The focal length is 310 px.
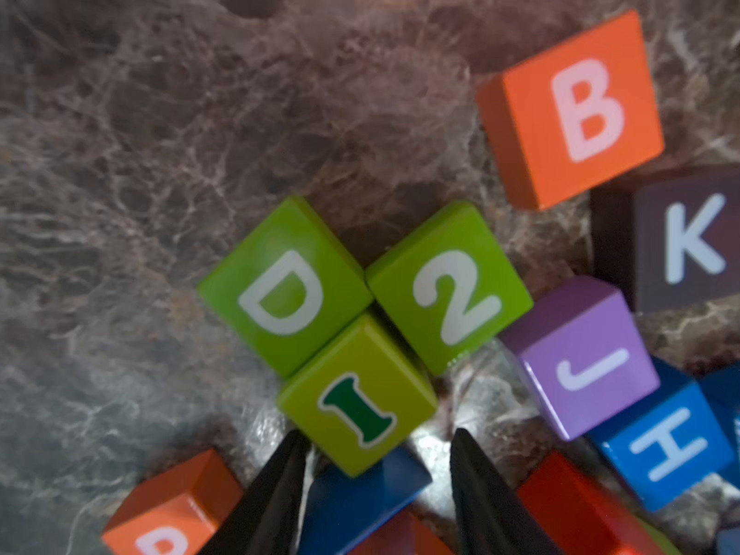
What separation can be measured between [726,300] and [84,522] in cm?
21.1

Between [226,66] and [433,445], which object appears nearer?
[226,66]

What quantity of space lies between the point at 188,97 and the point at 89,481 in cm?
11.2

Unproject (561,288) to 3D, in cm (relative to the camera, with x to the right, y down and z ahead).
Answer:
(5.4, 0.3, 8.7)

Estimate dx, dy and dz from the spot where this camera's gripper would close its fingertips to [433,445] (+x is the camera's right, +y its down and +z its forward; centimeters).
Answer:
(1.8, 0.2, 0.4)

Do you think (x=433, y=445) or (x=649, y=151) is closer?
(x=649, y=151)

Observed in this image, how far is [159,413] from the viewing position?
0.10m

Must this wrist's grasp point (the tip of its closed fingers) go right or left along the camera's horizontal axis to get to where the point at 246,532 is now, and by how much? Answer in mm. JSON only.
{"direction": "left", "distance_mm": 26}

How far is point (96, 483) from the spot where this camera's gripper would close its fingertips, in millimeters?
88

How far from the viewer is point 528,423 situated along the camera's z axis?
0.327 ft

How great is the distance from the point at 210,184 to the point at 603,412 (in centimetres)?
11.7

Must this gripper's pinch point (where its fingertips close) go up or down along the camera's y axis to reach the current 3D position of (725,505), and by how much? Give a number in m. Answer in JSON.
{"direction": "down", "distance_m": 0.028}

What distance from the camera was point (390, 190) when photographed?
82mm

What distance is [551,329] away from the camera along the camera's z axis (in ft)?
0.25

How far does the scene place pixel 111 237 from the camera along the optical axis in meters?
0.08

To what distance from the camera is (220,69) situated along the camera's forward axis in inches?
2.93

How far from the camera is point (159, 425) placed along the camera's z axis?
96mm

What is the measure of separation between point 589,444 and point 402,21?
0.13 meters

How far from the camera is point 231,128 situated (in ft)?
0.25

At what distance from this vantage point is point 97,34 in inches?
2.83

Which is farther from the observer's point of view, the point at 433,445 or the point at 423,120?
the point at 433,445

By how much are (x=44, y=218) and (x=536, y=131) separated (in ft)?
0.40

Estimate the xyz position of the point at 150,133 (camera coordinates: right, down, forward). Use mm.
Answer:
(-54, -33, 77)

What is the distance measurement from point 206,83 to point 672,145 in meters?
0.12

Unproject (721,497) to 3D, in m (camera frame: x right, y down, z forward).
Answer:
(0.125, 0.073, 0.110)
